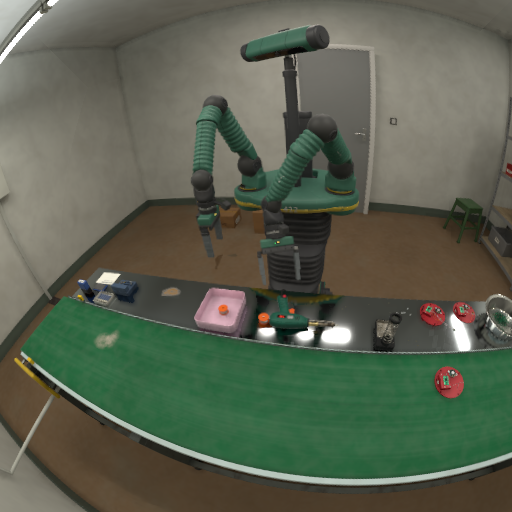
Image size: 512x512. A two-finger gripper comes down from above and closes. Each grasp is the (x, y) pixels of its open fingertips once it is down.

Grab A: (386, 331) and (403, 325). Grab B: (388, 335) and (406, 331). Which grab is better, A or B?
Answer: A

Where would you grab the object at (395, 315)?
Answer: [[384, 320], [401, 328]]

